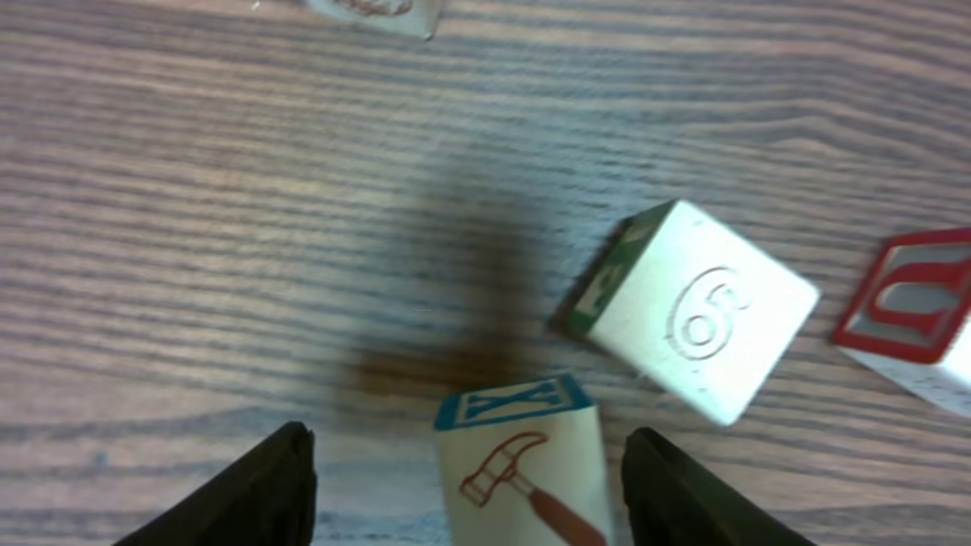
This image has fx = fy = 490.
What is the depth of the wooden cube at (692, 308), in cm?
8.7
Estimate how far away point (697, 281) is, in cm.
8.5
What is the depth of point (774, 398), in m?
0.115
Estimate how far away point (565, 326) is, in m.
0.116
